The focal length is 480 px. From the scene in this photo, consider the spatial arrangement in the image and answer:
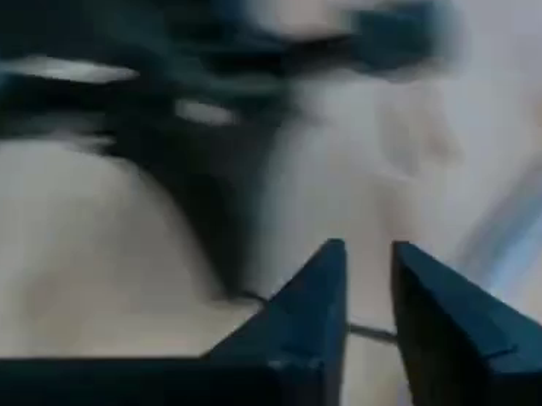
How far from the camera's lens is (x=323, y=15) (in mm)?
315

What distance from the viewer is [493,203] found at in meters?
0.210

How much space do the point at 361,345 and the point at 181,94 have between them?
121 millimetres

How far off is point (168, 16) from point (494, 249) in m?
0.159

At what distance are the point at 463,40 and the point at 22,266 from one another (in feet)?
0.913

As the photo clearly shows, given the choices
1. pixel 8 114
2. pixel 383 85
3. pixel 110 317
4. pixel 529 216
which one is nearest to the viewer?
pixel 8 114

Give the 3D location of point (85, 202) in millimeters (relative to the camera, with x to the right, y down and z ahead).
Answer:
(-102, -1, 278)

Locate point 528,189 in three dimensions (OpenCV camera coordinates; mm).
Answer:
(121, -6, 209)

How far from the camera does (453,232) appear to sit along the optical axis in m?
0.208

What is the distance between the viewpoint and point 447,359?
6.8cm

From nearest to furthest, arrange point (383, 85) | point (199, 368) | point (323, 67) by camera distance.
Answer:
1. point (199, 368)
2. point (323, 67)
3. point (383, 85)

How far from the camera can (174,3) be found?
13.9 centimetres

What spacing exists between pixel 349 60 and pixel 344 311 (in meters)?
0.098

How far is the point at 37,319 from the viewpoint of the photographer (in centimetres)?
24.3

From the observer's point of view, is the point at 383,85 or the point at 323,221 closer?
the point at 323,221

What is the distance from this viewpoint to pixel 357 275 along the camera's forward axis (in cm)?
21.0

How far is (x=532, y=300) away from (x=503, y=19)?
18.0 cm

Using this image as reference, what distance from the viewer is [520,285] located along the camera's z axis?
18.7cm

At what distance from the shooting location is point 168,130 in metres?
0.168

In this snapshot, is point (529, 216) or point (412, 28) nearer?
point (412, 28)

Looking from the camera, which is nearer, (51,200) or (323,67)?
(323,67)

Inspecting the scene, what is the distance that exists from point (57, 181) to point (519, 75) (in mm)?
272

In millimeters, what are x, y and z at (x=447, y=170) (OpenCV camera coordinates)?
(88, -16, 226)
